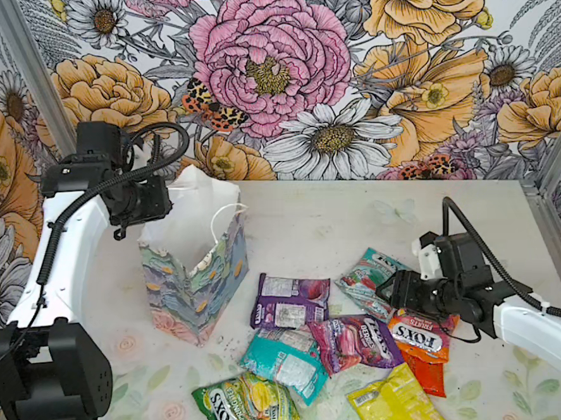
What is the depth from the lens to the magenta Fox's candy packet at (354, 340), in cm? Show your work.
Actual size: about 10.0 cm
Edge pixels: (352, 315), (357, 365)
Size in pixels = sqrt((357 - 352)^2 + (365 - 315)^2) = 50 px
Focal length: about 480 px
Depth = focal length * actual size / size in pixels = 480 * 10.0 / 50 = 96.0 cm
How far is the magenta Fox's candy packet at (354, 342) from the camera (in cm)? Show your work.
Actual size: about 16.4 cm
Edge pixels: (312, 347), (395, 338)
Size in pixels = sqrt((395 - 312)^2 + (347 - 338)^2) = 83 px
Depth = focal length * actual size / size in pixels = 480 * 16.4 / 83 = 94.8 cm
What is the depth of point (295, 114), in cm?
111.2
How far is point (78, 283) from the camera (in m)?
0.519
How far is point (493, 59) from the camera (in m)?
1.016
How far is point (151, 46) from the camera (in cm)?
98.8
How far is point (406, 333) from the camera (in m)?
0.947
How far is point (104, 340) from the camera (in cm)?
96.8
